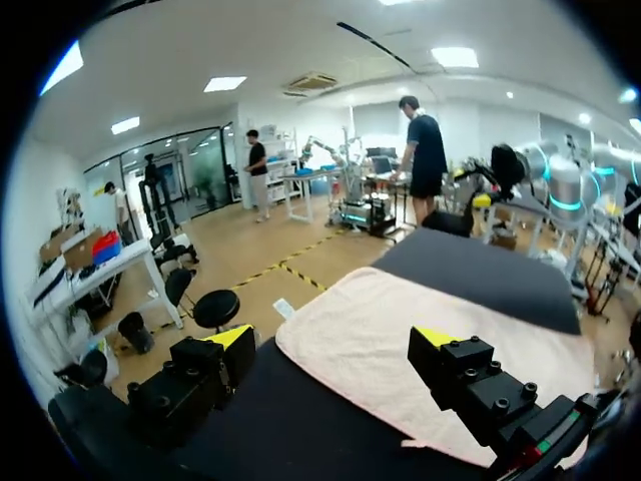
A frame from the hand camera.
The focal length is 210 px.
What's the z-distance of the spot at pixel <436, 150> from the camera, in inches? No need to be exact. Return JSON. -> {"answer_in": 60}
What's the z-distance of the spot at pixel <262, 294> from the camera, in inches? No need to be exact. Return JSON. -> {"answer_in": 64}
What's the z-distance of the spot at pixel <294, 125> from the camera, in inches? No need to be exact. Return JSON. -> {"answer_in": 139}
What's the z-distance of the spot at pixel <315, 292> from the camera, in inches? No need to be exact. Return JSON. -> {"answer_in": 64}
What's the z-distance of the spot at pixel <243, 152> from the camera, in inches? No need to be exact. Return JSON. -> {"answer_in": 128}
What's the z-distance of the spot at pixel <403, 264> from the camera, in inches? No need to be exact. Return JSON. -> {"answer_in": 23}
